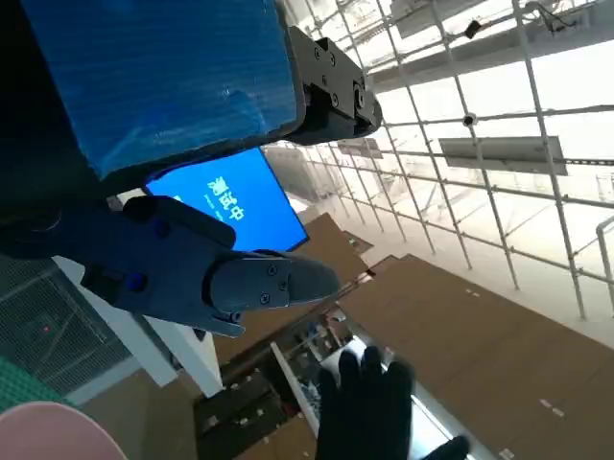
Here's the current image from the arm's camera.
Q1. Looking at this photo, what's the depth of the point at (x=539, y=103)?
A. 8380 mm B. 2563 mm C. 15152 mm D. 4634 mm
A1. B

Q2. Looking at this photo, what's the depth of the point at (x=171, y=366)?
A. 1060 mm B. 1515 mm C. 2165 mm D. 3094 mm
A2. A

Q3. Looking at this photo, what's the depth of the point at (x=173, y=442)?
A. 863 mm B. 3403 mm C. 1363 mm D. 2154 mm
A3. D

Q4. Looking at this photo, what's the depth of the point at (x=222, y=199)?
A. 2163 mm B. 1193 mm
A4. B

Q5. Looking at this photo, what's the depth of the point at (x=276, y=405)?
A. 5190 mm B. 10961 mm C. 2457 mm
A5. C

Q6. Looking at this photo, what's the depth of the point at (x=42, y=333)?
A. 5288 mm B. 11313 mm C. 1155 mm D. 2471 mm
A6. C

